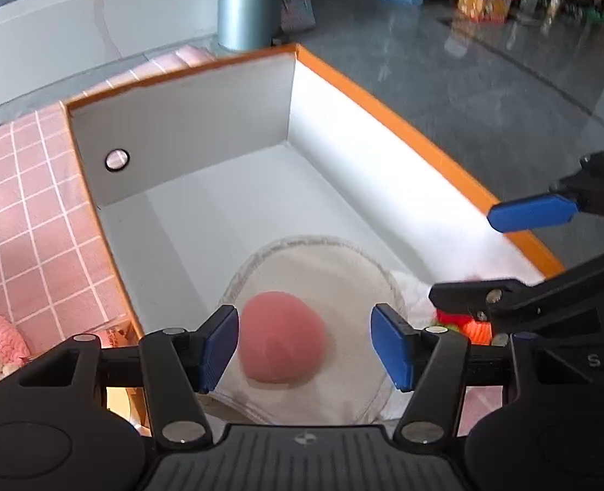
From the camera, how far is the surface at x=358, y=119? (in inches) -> ~13 in
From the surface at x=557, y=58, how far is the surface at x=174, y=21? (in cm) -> ~221 cm
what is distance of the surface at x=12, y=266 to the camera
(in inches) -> ~11 in
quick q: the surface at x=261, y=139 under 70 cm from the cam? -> Yep
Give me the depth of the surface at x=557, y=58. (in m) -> ~1.98 m
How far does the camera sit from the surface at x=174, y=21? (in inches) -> ~54 in
